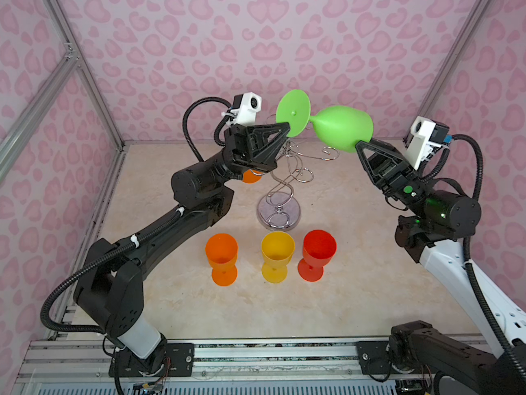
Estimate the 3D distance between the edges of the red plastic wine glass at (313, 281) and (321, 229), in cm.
19.4
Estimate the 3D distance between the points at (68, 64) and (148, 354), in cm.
80.5
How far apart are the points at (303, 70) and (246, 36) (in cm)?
22.6
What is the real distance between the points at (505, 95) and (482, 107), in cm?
7.9
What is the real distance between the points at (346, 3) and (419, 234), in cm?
67.5
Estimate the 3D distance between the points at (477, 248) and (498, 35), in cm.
60.7
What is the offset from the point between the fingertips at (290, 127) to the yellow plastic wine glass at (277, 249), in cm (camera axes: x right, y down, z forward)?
1.3, 29.0, 34.1
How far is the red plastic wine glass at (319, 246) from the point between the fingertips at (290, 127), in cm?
42.2
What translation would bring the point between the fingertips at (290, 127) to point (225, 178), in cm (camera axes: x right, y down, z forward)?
-11.0, 8.5, 7.8
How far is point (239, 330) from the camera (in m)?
0.799
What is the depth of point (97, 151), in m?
1.126
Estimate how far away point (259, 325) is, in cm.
80.7
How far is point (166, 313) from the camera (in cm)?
82.5
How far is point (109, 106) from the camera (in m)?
1.129
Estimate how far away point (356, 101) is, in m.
1.129
